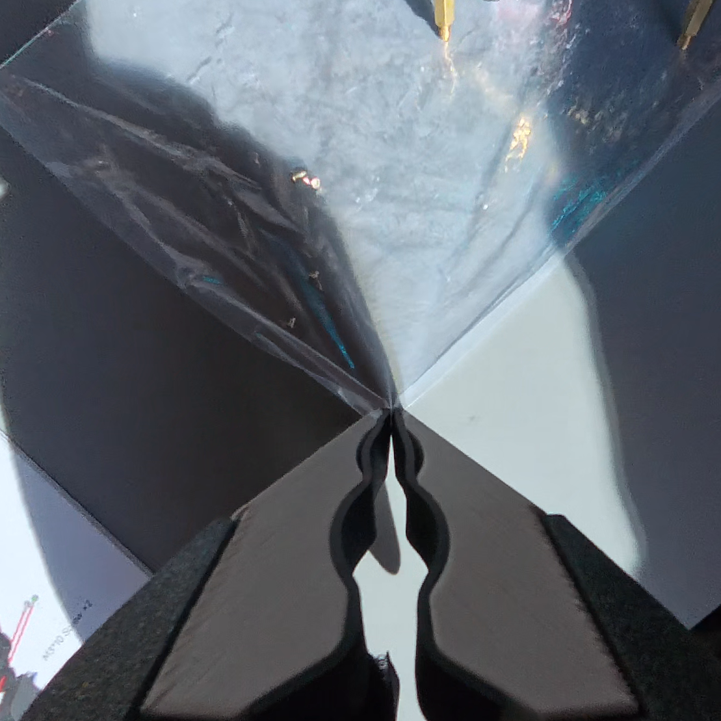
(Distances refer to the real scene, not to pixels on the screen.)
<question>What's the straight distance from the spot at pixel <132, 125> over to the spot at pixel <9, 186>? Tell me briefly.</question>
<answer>About 4.7 centimeters.</answer>
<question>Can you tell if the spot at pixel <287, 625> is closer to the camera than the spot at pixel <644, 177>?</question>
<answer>Yes.</answer>
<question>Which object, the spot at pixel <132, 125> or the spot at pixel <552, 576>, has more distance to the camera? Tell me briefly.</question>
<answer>It's the spot at pixel <132, 125>.</answer>
